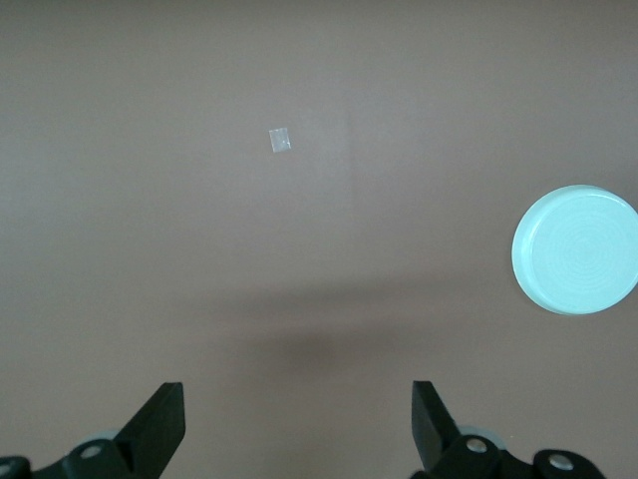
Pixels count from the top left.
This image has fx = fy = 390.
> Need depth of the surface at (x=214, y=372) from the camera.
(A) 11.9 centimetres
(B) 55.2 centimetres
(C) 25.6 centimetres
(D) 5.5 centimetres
B
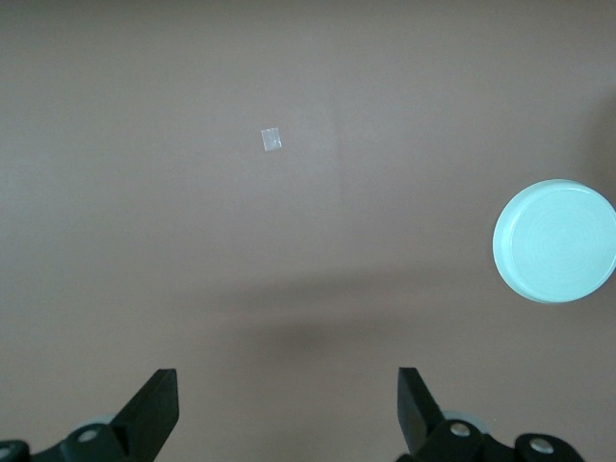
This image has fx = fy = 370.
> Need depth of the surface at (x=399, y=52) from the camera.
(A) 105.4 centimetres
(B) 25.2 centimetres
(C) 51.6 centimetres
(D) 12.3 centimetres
C
